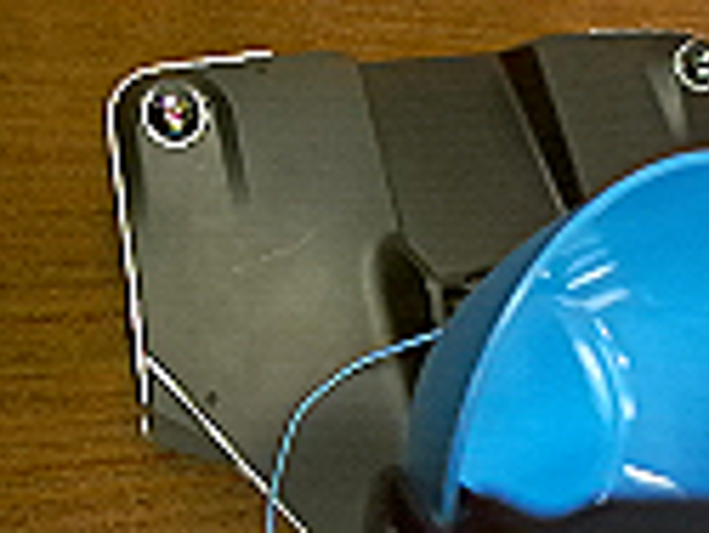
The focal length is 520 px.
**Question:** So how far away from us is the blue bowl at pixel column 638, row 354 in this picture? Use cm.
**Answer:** 19.3 centimeters

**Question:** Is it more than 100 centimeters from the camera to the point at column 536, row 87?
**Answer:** nope

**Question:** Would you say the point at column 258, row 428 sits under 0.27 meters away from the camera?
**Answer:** nope

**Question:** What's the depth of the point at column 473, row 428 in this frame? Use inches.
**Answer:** 7.0 inches

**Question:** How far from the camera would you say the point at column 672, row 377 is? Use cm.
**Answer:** 19.0 centimeters

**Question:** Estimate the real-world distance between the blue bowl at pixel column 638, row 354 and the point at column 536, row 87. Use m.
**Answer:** 0.433 meters

